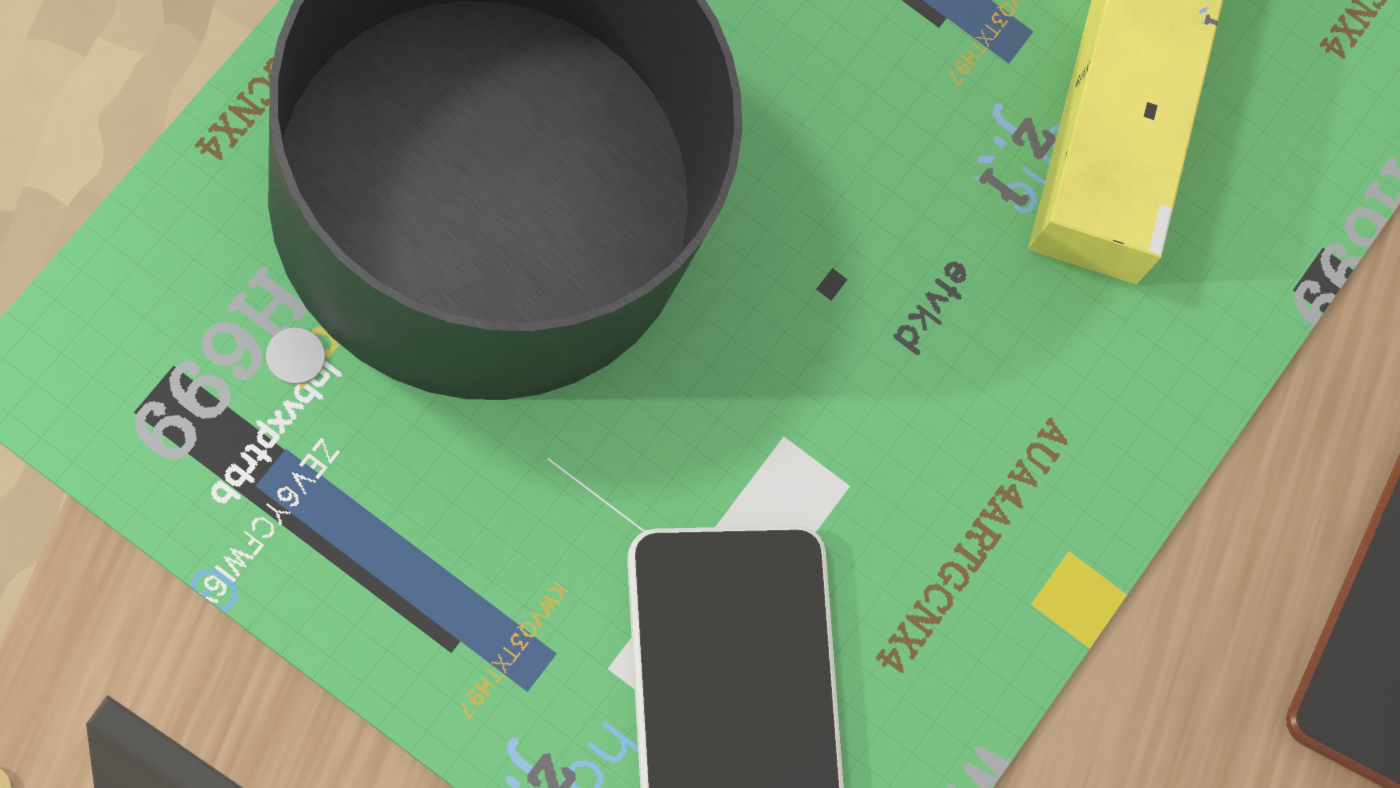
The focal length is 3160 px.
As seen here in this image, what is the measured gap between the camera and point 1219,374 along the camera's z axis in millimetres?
1246

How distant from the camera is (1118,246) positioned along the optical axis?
1.220m

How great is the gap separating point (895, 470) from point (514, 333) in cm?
18.3

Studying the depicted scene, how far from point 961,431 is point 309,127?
0.909 ft

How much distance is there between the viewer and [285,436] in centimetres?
117.8

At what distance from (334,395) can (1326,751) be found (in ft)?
1.314

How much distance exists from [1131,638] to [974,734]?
75 mm

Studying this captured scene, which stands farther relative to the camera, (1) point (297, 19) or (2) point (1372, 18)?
(2) point (1372, 18)

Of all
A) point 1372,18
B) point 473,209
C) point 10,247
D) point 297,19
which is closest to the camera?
point 297,19

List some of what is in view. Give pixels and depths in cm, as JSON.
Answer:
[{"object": "coin", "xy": [295, 355], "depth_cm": 118.5}]

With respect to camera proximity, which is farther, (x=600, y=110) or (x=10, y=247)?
(x=10, y=247)

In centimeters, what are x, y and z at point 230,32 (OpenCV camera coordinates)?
(-29.1, -22.4, 195.8)

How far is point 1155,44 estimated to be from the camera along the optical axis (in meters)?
1.244

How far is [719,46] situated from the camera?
1149 mm

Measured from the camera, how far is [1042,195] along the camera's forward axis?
4.110 feet

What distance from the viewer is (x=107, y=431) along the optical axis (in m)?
1.168

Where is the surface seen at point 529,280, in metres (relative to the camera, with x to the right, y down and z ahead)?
(-0.065, -0.043, 1.207)

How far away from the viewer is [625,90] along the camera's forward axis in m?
1.235
